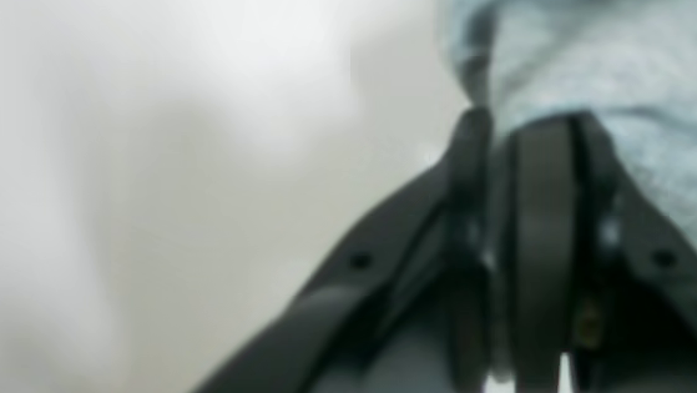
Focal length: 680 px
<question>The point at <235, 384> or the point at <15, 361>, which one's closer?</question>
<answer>point at <235, 384></answer>
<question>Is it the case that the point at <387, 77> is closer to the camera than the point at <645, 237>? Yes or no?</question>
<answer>No.</answer>
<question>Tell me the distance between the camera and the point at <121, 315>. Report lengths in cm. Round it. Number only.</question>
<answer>22</answer>
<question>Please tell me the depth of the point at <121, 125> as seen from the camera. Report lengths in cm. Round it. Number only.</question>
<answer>23</answer>
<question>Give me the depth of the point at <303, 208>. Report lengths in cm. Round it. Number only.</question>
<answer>21</answer>
